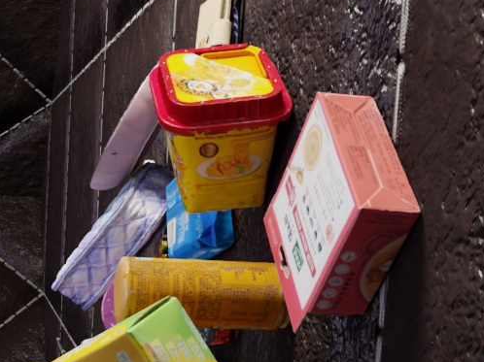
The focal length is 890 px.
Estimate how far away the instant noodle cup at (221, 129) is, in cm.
80.8
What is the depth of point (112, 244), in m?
1.113
